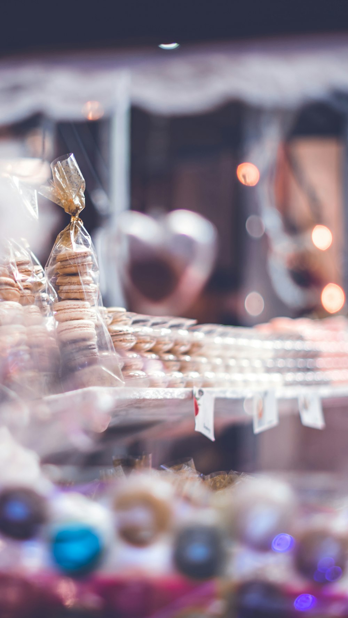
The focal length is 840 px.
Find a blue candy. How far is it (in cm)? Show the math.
Pixel: (77, 549)
Opposite edges: (71, 524), (82, 574)
Apparent size = √((82 − 71)² + (574 − 524)²) = 51 px
True size ≈ 3.9 cm
Depth = focal length × true size / apparent size = 840 × 3.9 / 51 = 64.2 cm
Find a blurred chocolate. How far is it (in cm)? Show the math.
Pixel: (199, 552)
Opposite edges: (196, 525), (203, 578)
Apparent size = √((203 − 196)² + (578 − 525)²) = 53 px
True size ≈ 4.3 cm
Depth = focal length × true size / apparent size = 840 × 4.3 / 53 = 68.2 cm
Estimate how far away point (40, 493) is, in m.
0.638
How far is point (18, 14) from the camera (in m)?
0.767
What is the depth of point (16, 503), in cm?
62.6
